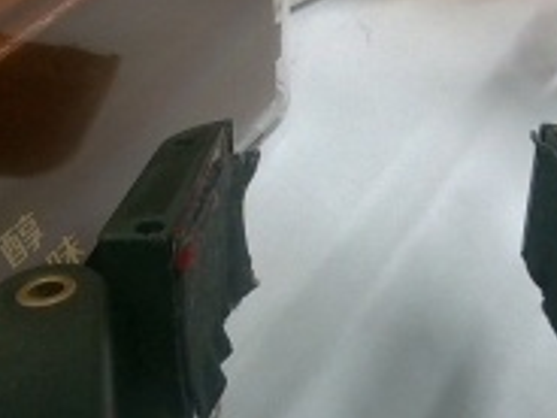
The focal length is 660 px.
(1) What's the depth of pixel (x=98, y=174) in this frame (cm)? Digits only.
Solution: 9.2
(2) Compare pixel (x=207, y=25) with pixel (x=246, y=137): which one is closer to the camera?
Solution: pixel (x=207, y=25)
(3) Tell me the distance from the camera to pixel (x=237, y=46). (Unit: cm) Digits only.
Solution: 11.7
